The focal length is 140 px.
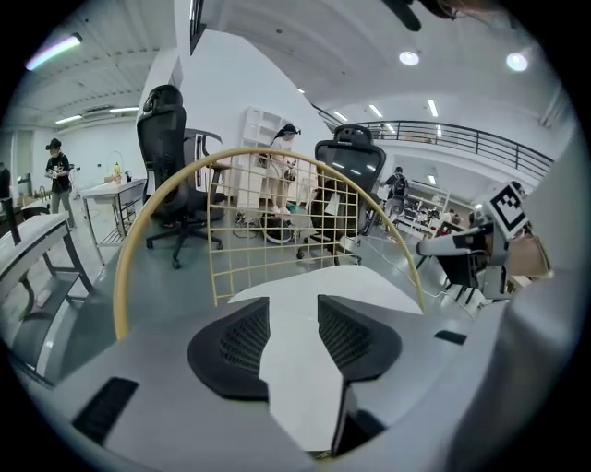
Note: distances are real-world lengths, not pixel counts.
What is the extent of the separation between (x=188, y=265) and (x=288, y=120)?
10.164 feet

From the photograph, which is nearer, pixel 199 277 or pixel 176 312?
pixel 176 312

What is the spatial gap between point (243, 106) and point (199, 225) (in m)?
2.364

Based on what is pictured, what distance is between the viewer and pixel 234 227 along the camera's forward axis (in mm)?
1534

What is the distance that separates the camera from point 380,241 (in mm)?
2163

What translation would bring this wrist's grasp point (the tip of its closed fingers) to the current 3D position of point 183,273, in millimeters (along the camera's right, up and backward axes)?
(-719, -220, -632)

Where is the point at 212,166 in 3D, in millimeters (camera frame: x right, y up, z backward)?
(-531, 429, -795)

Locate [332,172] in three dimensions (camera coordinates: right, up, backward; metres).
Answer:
(0.107, 0.159, -0.354)

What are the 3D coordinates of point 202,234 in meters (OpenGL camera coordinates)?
(-0.742, -0.028, -1.023)

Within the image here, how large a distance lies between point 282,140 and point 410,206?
429.0 cm

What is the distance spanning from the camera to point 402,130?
3254 mm

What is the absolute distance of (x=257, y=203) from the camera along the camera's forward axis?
244.5 cm

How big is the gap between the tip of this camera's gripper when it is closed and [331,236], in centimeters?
96.8

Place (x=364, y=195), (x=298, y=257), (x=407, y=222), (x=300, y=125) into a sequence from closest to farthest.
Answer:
(x=364, y=195)
(x=298, y=257)
(x=300, y=125)
(x=407, y=222)

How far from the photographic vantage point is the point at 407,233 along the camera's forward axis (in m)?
3.567

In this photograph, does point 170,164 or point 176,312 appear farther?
point 170,164

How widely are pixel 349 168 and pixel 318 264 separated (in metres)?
0.803

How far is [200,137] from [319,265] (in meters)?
1.704

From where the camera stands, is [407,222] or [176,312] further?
[407,222]

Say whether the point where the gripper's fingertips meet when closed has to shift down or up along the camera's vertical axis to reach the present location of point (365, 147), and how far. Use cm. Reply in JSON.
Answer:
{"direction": "up", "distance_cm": 57.3}

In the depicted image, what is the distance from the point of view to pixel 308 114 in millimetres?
2673

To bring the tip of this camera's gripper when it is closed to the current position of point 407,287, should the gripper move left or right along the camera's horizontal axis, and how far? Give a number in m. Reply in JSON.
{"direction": "right", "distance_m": 1.083}

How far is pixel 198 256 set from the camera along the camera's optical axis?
3.042ft

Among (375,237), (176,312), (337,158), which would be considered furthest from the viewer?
(375,237)

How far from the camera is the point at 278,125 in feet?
7.738

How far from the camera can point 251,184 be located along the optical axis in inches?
88.51

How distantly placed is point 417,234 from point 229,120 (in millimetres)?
5592
